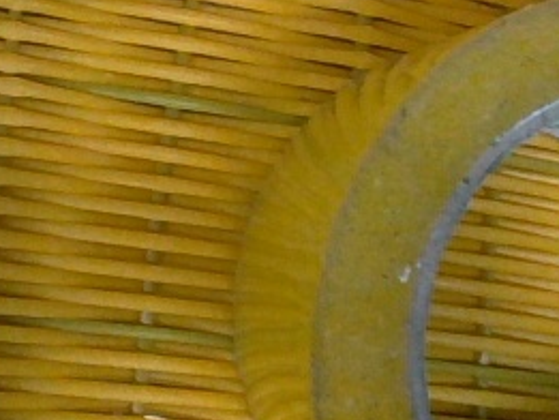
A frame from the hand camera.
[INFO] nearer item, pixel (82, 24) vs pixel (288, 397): pixel (288, 397)
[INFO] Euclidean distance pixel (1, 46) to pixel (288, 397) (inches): 3.2
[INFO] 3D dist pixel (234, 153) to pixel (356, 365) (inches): 2.4
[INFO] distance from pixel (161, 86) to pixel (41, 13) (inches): 1.1
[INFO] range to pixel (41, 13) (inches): 6.1
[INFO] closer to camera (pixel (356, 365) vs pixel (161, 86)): pixel (356, 365)
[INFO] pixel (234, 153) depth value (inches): 6.6
